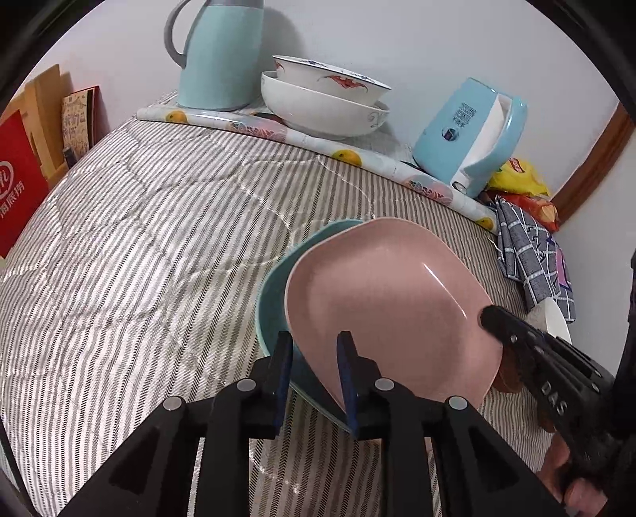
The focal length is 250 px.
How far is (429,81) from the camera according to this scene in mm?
308

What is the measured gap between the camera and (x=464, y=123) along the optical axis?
0.849 ft

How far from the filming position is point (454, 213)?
32.2 centimetres

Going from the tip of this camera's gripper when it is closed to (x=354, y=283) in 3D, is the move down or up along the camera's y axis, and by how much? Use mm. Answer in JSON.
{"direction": "up", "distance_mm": 30}

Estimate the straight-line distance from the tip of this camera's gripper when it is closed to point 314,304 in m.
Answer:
0.022

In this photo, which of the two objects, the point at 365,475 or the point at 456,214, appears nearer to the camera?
the point at 365,475

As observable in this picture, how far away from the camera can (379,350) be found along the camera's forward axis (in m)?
0.143

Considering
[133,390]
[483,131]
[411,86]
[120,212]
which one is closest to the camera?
[133,390]

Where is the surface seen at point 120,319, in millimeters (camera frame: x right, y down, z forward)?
(-138, 30, 132)

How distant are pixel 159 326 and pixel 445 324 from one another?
20.6 centimetres

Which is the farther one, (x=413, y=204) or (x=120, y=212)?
(x=413, y=204)

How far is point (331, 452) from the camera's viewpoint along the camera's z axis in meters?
0.129

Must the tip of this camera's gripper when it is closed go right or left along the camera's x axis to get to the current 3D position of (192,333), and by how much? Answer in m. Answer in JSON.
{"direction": "left", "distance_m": 0.081}

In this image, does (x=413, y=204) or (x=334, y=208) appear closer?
(x=334, y=208)

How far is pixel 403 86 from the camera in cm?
33.0

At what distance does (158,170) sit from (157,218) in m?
0.075

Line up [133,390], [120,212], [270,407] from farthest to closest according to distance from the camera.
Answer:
[120,212] → [133,390] → [270,407]

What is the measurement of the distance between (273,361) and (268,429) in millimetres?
30

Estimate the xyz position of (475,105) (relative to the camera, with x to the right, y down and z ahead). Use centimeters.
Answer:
(23.9, -25.4, 23.5)

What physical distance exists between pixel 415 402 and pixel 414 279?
0.122m

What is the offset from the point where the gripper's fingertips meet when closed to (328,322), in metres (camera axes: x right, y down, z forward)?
(0.009, -0.008, 0.010)

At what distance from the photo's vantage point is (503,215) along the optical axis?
0.295 metres

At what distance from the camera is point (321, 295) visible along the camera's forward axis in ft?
0.479

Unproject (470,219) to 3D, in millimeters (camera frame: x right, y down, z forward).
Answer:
(250, -91, 325)

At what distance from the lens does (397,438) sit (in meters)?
0.054

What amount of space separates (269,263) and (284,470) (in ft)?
0.497

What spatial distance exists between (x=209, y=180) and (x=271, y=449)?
240mm
